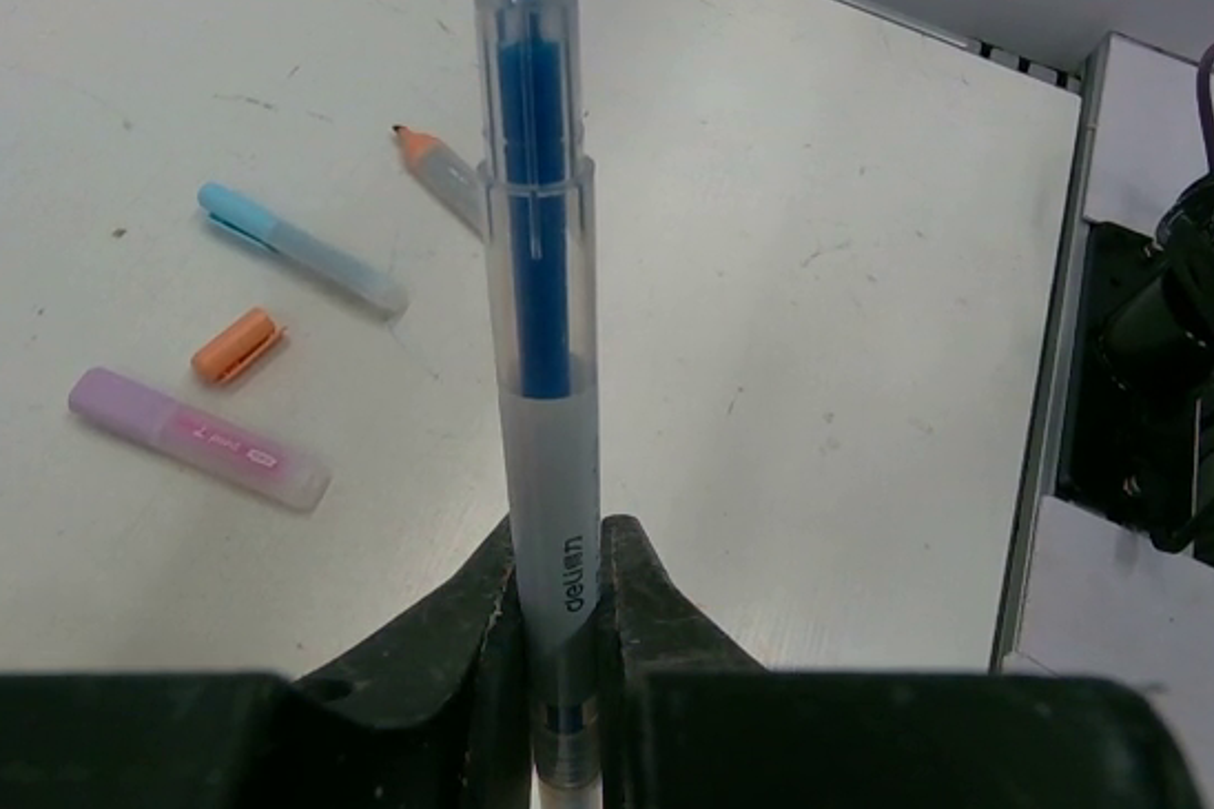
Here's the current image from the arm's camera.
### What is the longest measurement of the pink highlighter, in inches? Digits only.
4.7

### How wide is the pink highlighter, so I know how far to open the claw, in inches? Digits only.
0.9

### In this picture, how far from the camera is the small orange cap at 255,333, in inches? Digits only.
16.1

